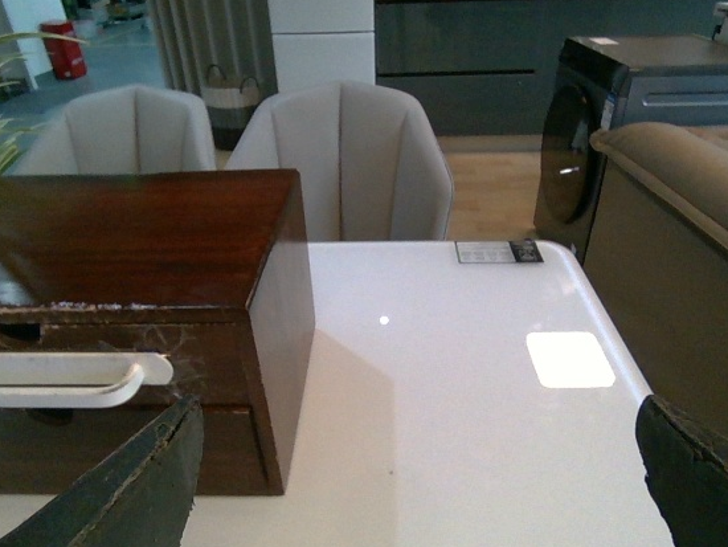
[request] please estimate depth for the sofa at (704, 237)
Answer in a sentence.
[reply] The depth of the sofa at (704, 237) is 48.2 in.
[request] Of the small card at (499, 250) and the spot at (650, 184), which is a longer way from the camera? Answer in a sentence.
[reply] Comparing how far the small card at (499, 250) and the spot at (650, 184) are from the camera, the farther is the spot at (650, 184).
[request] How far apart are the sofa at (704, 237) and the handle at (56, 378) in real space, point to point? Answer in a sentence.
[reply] A straight line from the sofa at (704, 237) to the handle at (56, 378) would be 52.8 in long.
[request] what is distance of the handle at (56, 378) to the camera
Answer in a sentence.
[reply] The handle at (56, 378) appears at a camera distance of 14.8 in.
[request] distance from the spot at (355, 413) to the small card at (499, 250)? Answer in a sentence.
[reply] The actual distance between the spot at (355, 413) and the small card at (499, 250) is close to 16.6 in.
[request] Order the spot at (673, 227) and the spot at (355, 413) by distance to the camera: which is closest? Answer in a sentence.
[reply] Comparing the spot at (673, 227) with the spot at (355, 413), the nearer to the camera is the spot at (355, 413).
